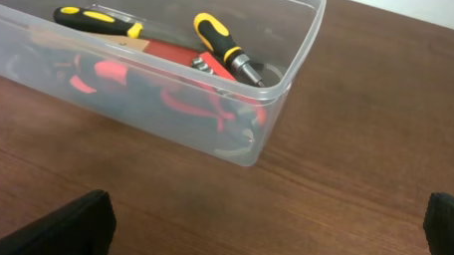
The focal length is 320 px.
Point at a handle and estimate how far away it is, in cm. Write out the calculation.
Position in the image: (87, 20)
Edge pixels: (54, 13), (139, 32)
Size in pixels = √((139 − 54)² + (32 − 13)²) = 87 px
Real size ≈ 9.8 cm
Distance = focal length × real size ÷ size in pixels = 320 × 9.8 ÷ 87 = 36.0 cm
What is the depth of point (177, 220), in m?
0.237
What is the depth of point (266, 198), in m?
0.261
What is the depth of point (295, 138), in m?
0.315
